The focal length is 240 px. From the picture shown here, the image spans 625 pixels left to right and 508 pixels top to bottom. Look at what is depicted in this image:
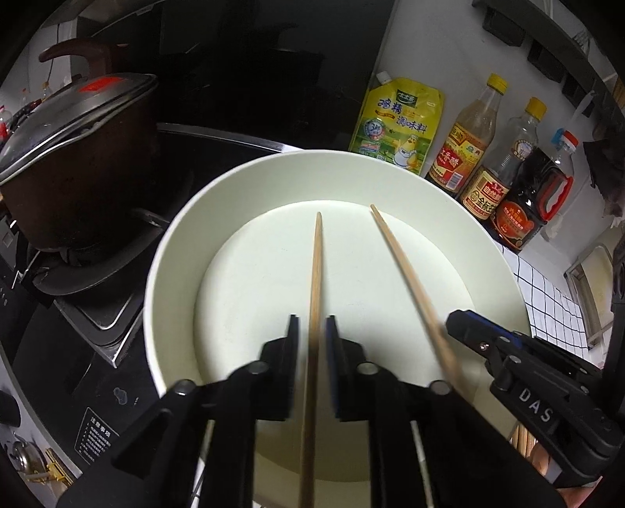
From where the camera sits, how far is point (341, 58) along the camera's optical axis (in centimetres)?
22.8

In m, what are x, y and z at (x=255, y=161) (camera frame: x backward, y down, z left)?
(-0.183, -0.085, 0.047)

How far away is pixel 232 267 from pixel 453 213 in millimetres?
226

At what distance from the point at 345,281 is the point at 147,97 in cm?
22.9

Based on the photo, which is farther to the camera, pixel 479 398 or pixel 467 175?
pixel 467 175

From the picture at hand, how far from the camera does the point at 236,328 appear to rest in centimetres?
15.9

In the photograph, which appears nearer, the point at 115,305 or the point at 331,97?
the point at 115,305

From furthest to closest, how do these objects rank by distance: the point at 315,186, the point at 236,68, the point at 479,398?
the point at 236,68, the point at 315,186, the point at 479,398

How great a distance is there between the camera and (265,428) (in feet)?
0.402

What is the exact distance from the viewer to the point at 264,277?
189 millimetres

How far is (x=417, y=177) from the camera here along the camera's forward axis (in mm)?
225

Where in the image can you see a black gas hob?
(97, 308)

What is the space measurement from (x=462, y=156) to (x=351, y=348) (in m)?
0.338

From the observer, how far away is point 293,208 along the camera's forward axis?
238 mm

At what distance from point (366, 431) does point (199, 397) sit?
0.122 metres

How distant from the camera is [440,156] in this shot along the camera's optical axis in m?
0.313

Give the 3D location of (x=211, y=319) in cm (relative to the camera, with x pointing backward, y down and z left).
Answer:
(-15.8, 4.1, 7.2)

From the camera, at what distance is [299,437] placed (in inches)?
4.85

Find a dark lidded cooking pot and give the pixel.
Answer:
(74, 164)
